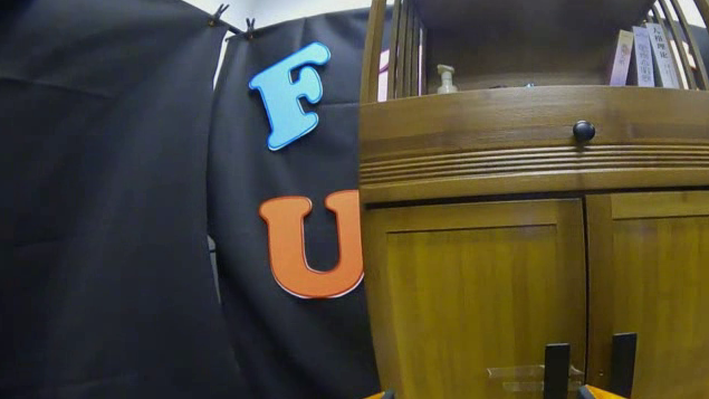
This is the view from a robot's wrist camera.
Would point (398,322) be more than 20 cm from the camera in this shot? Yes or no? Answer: Yes
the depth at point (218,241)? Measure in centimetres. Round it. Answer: About 95 cm
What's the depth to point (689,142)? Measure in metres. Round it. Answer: About 0.27 m
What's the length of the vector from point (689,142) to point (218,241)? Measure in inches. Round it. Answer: About 41 in
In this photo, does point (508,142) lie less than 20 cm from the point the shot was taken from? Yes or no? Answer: No
